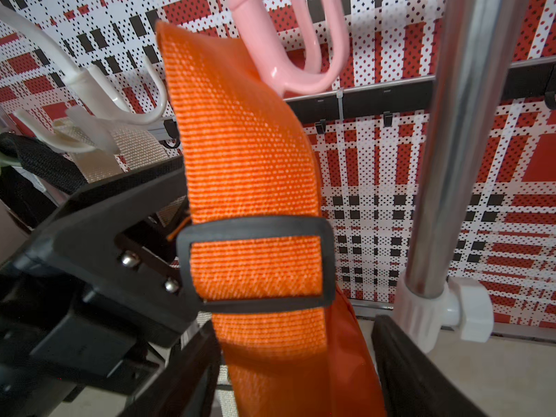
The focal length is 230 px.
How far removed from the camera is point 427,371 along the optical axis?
0.064 metres

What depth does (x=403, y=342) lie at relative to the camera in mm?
76

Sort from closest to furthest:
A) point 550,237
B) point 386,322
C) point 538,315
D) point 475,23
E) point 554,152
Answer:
point 475,23 → point 386,322 → point 554,152 → point 550,237 → point 538,315

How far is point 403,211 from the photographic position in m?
0.417

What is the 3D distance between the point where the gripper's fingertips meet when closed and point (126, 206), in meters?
0.090

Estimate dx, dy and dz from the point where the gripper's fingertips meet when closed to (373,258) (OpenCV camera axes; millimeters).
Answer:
(209, 54, 416)

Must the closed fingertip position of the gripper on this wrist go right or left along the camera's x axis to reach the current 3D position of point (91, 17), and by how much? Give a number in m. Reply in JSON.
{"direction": "left", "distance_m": 0.285}

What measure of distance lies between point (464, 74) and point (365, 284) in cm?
57.6

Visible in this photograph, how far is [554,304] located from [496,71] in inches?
24.54

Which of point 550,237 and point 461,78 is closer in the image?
point 461,78

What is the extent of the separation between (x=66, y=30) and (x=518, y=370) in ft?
3.058

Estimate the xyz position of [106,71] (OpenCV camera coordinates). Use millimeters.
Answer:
(-286, -215, 412)

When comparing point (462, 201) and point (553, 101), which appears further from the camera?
point (553, 101)

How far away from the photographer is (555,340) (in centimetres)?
41.6

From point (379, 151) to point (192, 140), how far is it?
1.160 ft

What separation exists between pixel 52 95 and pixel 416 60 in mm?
632

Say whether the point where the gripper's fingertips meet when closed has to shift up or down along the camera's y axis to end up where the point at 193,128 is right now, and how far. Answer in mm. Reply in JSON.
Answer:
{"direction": "up", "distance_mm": 71}

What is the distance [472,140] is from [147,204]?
5.24 inches

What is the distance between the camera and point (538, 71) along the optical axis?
0.723 feet

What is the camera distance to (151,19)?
1.119 feet

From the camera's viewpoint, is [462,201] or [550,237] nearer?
[462,201]

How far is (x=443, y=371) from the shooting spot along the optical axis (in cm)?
42.0

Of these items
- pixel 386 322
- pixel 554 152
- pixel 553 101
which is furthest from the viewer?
pixel 554 152

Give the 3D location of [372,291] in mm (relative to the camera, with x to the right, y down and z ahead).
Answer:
(242, 196, 578)

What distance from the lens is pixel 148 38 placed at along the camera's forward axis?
358 mm

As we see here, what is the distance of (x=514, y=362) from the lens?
1.314 feet

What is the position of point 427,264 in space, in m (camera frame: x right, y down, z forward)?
(0.075, 0.026, 0.111)
